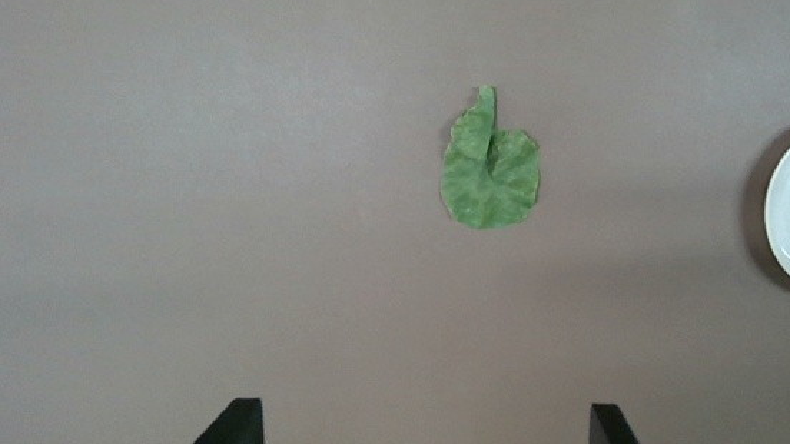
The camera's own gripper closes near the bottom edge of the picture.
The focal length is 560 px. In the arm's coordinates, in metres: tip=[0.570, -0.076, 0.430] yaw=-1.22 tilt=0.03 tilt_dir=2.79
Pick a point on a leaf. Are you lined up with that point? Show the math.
Leaf: at (491, 175)
Spot straight below the gripper: (460, 235)
Offset right in the image: about 0.035 m
Offset up in the image: about 0.064 m
Image right, in the arm's axes = (cos(yaw), sin(yaw)) = (cos(-1.22), sin(-1.22)) = (0.344, -0.939)
Image up, in the arm's axes = (-sin(yaw), cos(yaw)) = (0.939, 0.344)
Move = offset right * image right + offset up * image up = 0.035 * (0.344, -0.939) + 0.064 * (0.939, 0.344) = (0.072, -0.011) m
New position = tip + move = (0.570, -0.076) + (0.072, -0.011) = (0.642, -0.087) m
Distance to move = sqrt(0.072^2 + (-0.011)^2) = 0.073 m
Lined up (within 0.02 m)? 0.073 >= 0.02, so no
